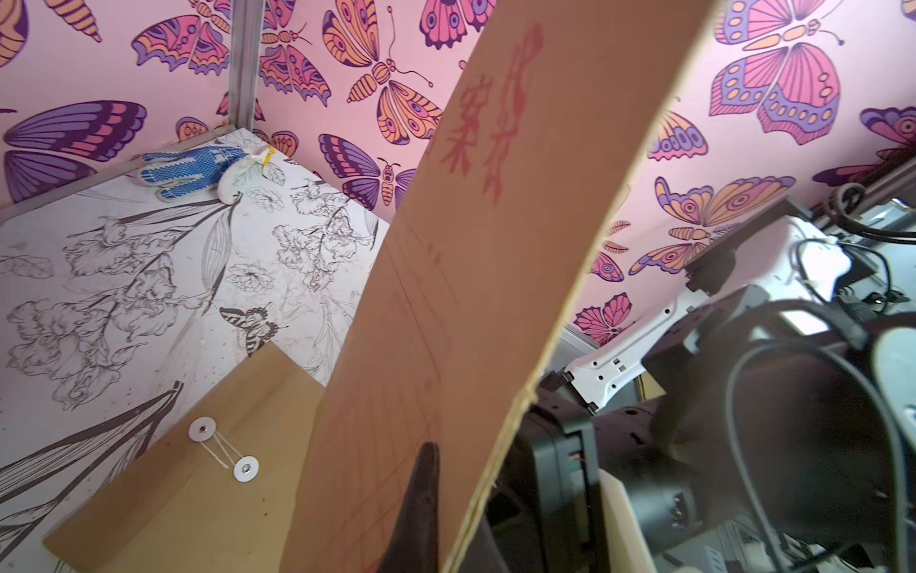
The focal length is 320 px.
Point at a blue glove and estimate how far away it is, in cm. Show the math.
Pixel: (192, 170)
Endpoints: (192, 149), (196, 191)
Span in the image = √((196 − 192)² + (191 − 149)²) = 42 px
Physical span ≈ 7.5 cm
Distance = focal length × physical span / span in the image = 320 × 7.5 / 42 = 57.1 cm
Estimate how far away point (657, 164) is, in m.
0.56
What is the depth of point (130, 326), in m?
0.38
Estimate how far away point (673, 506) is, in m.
0.15
